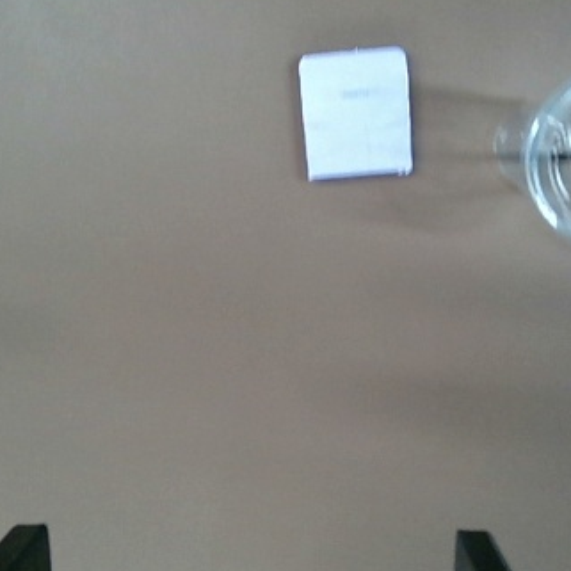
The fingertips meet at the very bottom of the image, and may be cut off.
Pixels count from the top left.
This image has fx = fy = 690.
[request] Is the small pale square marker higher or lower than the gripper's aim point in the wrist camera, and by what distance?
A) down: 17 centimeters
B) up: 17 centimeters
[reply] B)
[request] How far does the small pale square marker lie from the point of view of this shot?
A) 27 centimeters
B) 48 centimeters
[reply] B)
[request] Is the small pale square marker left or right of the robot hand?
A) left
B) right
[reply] B)
